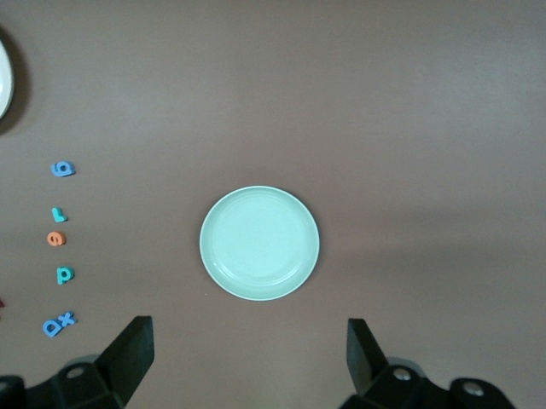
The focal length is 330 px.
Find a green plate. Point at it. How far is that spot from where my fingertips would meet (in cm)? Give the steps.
Where the fingertips would meet: at (253, 325), depth ≈ 16.4 cm
Green plate: at (259, 243), depth ≈ 57.0 cm
Forward = object depth - fingertip depth = 57.0 - 16.4 = 40.6 cm
Right of the fingertips ≈ -1.6 cm
Down from the fingertips ≈ 0.5 cm
Straight-line distance = √(forward² + right² + down²) = √(40.6² + (-1.6)² + 0.5²) = 40.6 cm
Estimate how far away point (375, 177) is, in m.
0.548
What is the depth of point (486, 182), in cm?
54.5
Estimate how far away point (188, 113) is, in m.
0.537
